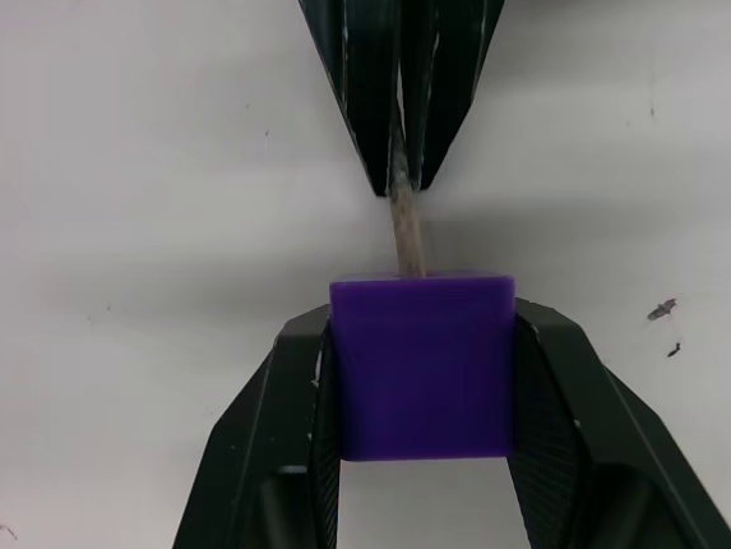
> What's the z-distance of the purple block located at column 422, row 364 from the camera? (in inches) A rough figure will do. Write numbers in words.
Three inches
> Distance from camera: which is greater, point column 180, row 322 or point column 387, row 160?
Point column 180, row 322
> For the log: distance between point column 542, row 507 and the purple block located at column 422, row 364? (in inches) A rough figure will do. Write numbers in words.
One inch
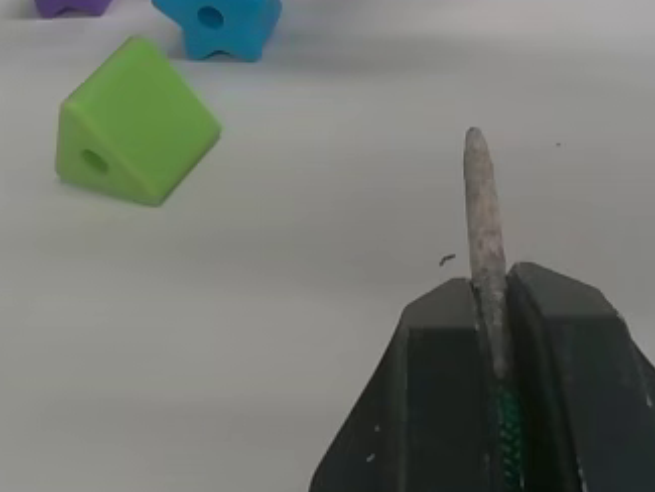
> What's the z-distance of point column 184, row 11 from the camera? (in inches) A rough figure will do. Write numbers in words.
Nine inches
> Distance from camera: which is greater, point column 434, row 71 or point column 186, row 355?
Point column 434, row 71
> For the log: distance between point column 184, row 11 and point column 186, row 355? (in inches) A rough figure will do. Write numbers in words.
Four inches
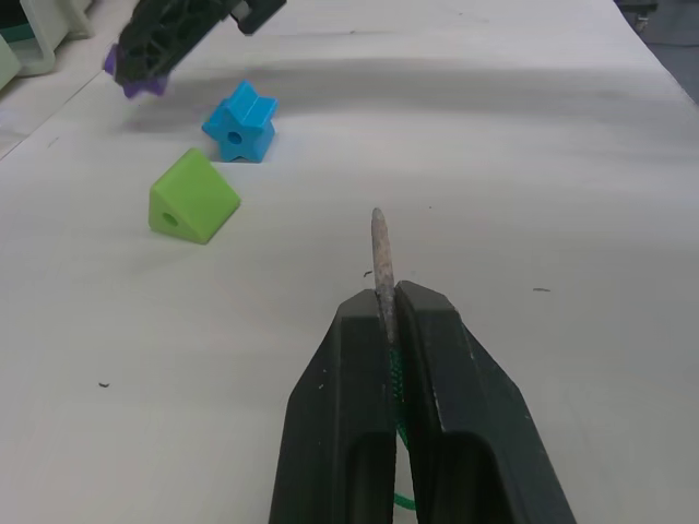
> What's the z-distance of point column 102, row 133 from the camera? (in inches) A rough figure will do. Write numbers in words.
Eleven inches
> Distance from camera: which is greater, point column 617, row 32 or point column 120, row 269?
Point column 617, row 32
> For the log: distance between point column 102, row 133 and point column 269, row 143? (in inches) A rough figure will do. Write numbers in words.
Five inches
